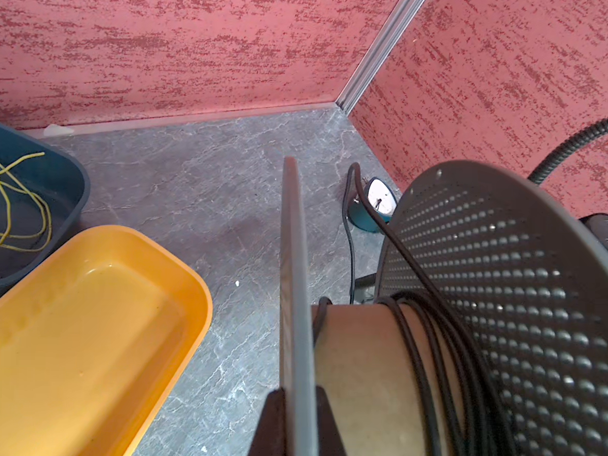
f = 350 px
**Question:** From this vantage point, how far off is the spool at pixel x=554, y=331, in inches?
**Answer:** It's 3.5in away.

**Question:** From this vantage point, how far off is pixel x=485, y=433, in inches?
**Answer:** It's 4.1in away.

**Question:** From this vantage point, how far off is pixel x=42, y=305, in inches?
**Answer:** It's 13.8in away.

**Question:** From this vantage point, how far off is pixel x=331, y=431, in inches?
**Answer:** It's 3.1in away.

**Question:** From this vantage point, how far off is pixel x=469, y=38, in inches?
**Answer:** It's 25.8in away.

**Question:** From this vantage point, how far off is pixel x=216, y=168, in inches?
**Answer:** It's 22.3in away.

